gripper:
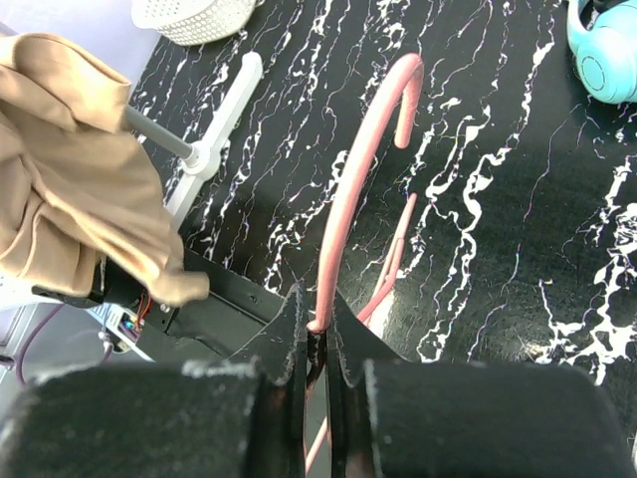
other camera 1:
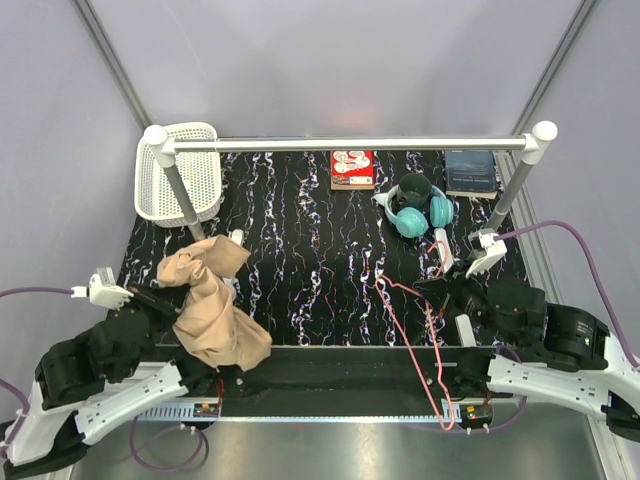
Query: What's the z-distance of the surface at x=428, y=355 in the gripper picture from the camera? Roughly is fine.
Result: 386 mm
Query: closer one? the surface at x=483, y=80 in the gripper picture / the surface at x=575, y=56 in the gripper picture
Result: the surface at x=575, y=56 in the gripper picture
